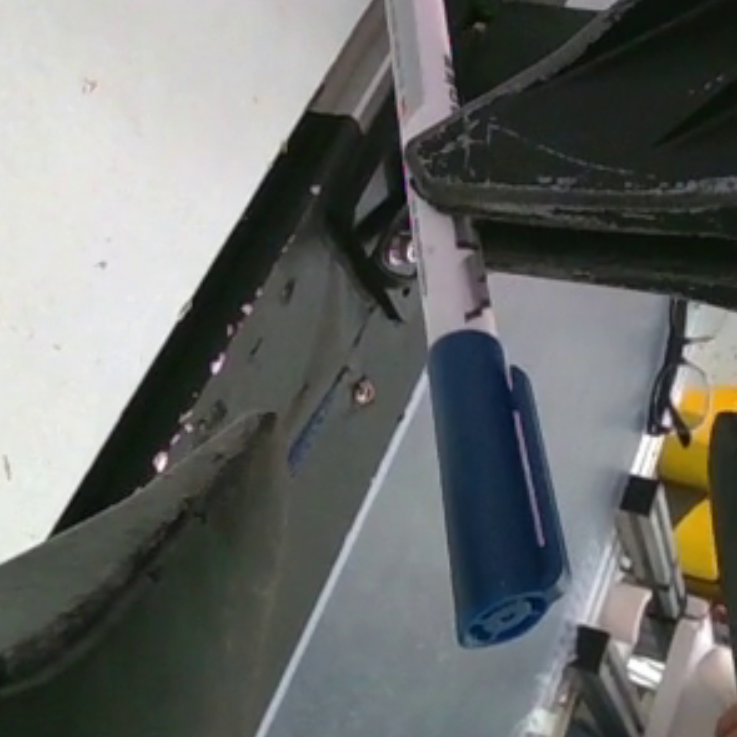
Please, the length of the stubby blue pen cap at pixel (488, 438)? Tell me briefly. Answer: Around 4.0cm, longest side.
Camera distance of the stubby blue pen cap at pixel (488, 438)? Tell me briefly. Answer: Its depth is about 13.9cm.
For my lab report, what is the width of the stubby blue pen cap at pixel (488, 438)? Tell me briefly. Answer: The stubby blue pen cap at pixel (488, 438): about 1.4cm.
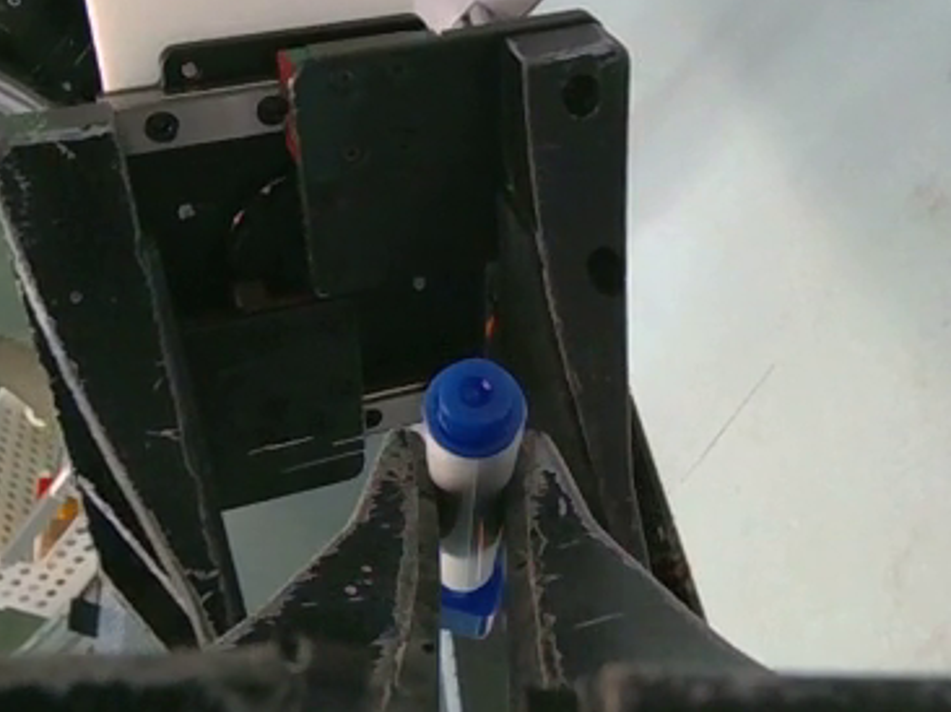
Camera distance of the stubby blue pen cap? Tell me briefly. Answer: Its depth is about 12.2cm.
